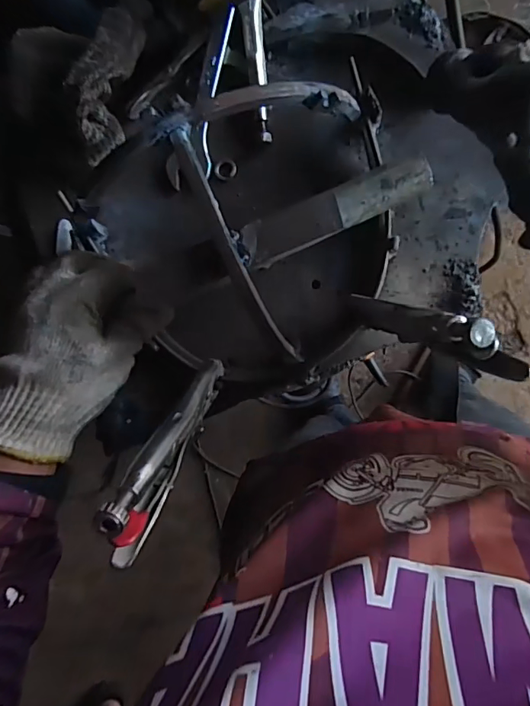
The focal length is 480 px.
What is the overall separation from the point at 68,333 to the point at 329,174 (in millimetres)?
238

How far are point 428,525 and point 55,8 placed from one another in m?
0.479

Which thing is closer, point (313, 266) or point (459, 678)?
point (459, 678)

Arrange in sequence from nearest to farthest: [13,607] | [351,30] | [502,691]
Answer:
[502,691], [13,607], [351,30]

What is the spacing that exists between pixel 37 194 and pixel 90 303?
0.168m

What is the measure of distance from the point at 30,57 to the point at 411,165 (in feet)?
1.012

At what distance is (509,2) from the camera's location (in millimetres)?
637

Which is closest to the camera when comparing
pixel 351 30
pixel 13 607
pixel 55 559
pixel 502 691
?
pixel 502 691

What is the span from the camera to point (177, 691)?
0.218m

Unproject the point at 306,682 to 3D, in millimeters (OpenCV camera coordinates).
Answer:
(16, 126, 193)

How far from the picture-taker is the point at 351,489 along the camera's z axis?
0.902 ft

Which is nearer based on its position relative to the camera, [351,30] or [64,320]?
[64,320]

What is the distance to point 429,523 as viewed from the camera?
23.6cm

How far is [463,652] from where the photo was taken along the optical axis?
0.202 metres

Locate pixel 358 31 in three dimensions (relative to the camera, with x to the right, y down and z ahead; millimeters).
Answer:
(78, -271, 386)

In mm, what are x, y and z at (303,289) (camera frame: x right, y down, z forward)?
(33, -55, 406)

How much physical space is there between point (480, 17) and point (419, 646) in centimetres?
77.9

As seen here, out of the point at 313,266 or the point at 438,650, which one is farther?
the point at 313,266

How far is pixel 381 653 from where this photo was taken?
0.664ft

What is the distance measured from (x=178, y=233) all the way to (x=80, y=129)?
11.8cm

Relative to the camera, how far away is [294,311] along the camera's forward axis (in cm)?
40.1

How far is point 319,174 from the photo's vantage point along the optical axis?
1.293ft

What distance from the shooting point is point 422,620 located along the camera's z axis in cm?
21.1
